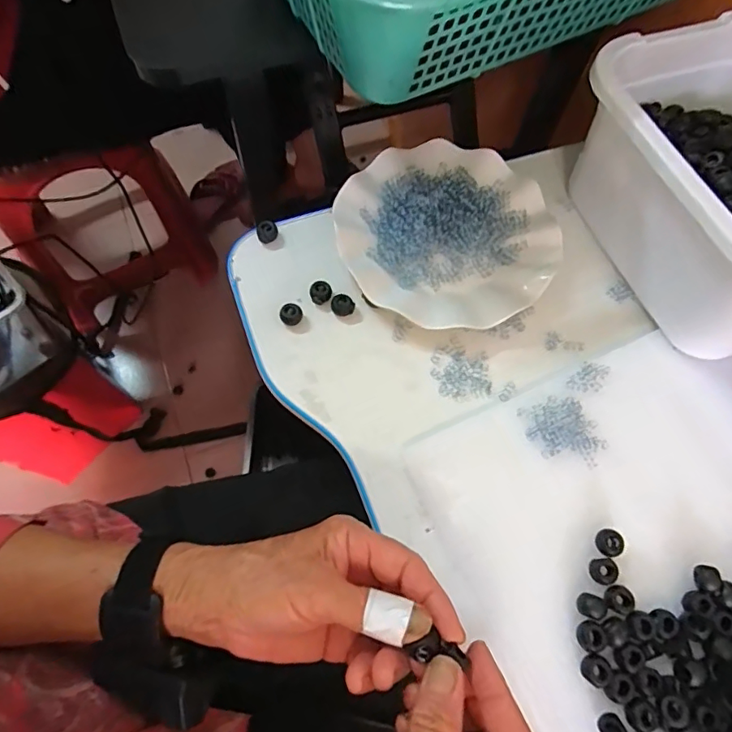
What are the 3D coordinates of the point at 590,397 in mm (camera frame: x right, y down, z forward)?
(172, 24, 393)

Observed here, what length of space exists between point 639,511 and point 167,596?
0.31m

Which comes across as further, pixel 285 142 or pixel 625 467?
pixel 285 142

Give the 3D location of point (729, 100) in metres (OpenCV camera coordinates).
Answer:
(0.318, -0.232, 0.450)

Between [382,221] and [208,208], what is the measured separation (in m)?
0.95

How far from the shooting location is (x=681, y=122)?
44.2 cm

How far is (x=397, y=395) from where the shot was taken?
1.312 feet

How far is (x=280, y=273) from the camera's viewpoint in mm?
430

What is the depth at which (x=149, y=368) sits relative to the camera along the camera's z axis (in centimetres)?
120.7

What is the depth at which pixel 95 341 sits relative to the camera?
3.517ft

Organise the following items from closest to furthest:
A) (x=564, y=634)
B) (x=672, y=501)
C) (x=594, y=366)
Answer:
(x=564, y=634)
(x=672, y=501)
(x=594, y=366)

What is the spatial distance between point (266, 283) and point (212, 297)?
0.72m

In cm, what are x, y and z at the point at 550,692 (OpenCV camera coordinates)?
(11.4, 20.1, 31.7)

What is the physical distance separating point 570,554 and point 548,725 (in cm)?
10.1

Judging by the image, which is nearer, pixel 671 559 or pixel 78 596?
pixel 78 596

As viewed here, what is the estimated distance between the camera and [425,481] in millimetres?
374

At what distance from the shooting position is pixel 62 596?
0.951 ft

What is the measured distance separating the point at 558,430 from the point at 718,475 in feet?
0.39

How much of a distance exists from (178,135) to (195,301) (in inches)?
18.63

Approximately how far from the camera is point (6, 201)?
77.3 cm

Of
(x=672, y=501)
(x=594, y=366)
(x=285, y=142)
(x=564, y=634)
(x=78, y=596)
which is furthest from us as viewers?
(x=285, y=142)

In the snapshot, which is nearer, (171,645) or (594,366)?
(171,645)

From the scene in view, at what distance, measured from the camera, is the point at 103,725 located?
310 millimetres
